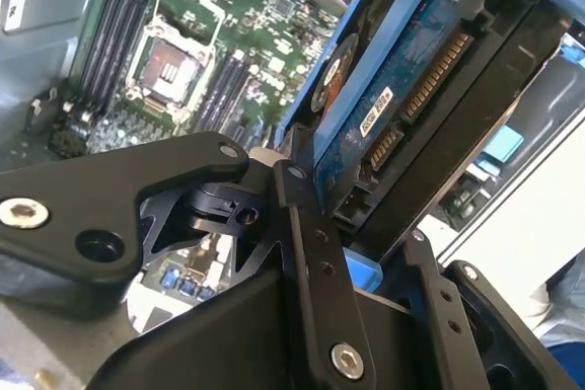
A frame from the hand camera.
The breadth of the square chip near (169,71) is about 5.0cm.
